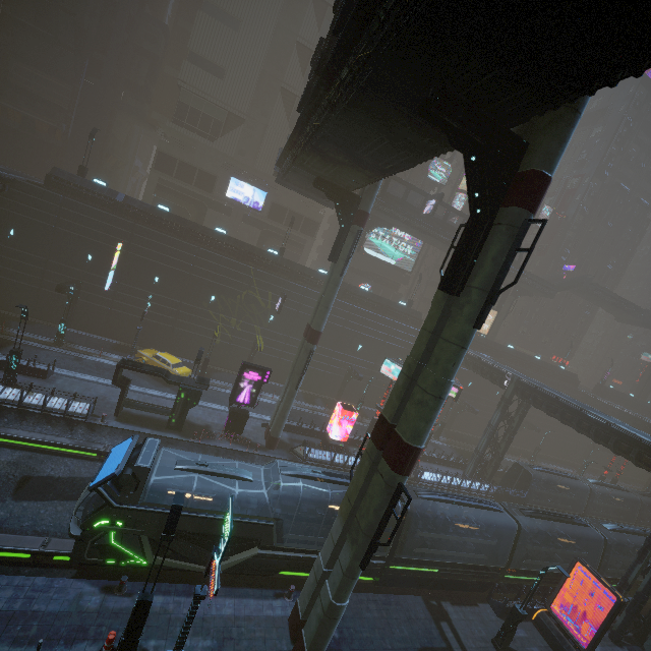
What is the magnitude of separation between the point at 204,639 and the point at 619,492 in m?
43.8

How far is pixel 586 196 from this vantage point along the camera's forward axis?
5447cm

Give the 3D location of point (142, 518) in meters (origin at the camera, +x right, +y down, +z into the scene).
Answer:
(-7.16, 7.56, 12.77)

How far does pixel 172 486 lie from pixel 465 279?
15.2m

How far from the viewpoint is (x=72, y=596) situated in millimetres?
11969

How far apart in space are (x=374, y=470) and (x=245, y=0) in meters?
56.1

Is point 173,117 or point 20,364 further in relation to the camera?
point 173,117

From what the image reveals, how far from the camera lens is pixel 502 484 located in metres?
30.8

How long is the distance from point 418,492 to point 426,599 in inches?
226

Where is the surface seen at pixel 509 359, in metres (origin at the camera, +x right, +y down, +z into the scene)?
(27.00, 5.01, 47.88)

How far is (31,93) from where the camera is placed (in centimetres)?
3825

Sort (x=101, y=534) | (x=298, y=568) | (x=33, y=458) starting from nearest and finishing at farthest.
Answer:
(x=101, y=534), (x=298, y=568), (x=33, y=458)

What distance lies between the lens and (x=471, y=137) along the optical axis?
930cm

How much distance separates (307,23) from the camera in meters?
43.5

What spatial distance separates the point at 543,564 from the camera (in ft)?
67.6

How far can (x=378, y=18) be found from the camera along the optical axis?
26.3 feet

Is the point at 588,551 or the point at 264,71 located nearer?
the point at 588,551

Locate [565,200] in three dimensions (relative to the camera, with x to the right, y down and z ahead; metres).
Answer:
(42.43, -22.07, 57.66)

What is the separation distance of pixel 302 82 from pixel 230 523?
53.0 metres

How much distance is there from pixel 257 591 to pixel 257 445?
34.2 ft

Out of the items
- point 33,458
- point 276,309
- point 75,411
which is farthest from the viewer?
point 276,309

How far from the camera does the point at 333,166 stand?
19.0 m

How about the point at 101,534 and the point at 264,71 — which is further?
the point at 264,71
